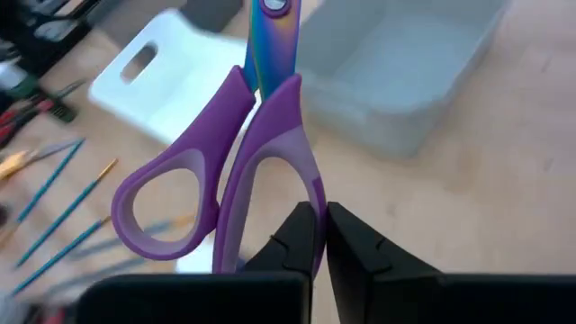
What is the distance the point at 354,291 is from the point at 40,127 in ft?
1.692

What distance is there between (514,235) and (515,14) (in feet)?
0.809

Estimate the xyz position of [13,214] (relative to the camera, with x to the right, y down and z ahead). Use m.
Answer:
(-0.333, 0.063, 0.346)

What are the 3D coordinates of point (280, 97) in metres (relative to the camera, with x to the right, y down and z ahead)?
(-0.003, -0.020, 0.090)

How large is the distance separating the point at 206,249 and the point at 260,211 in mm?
60

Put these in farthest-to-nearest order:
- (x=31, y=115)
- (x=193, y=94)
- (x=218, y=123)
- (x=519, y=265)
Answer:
1. (x=31, y=115)
2. (x=193, y=94)
3. (x=519, y=265)
4. (x=218, y=123)

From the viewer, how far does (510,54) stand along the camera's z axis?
289 mm

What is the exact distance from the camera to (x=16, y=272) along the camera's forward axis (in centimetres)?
30.6

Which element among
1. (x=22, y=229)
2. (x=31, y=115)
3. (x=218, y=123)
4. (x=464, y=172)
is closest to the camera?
(x=218, y=123)

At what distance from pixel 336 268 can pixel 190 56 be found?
0.279 metres

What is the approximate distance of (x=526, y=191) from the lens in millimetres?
227

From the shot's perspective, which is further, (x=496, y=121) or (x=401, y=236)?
(x=496, y=121)

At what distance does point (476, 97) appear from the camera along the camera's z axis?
0.275m

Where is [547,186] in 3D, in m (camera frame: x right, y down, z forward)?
(0.203, 0.019, 0.225)

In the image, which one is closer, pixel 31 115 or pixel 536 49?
pixel 536 49

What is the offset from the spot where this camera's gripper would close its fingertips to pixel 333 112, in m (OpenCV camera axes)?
(0.027, -0.061, 0.141)

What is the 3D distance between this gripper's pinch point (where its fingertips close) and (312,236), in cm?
3.3

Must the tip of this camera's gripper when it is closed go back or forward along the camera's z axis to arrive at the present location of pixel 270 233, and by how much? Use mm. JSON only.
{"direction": "forward", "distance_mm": 153}

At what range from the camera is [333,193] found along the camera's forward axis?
26.5 centimetres

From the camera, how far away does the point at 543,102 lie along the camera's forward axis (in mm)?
258

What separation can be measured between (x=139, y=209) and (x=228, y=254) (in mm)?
247

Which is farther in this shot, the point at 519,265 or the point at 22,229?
the point at 22,229

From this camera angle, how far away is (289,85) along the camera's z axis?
9.0 centimetres

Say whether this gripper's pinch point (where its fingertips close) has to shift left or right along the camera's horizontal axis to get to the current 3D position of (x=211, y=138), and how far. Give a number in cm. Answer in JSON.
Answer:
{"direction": "left", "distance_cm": 3.6}

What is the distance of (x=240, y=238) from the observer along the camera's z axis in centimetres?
10.7

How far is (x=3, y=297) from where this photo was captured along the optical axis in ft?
0.959

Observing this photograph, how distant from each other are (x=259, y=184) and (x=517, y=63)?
0.280 meters
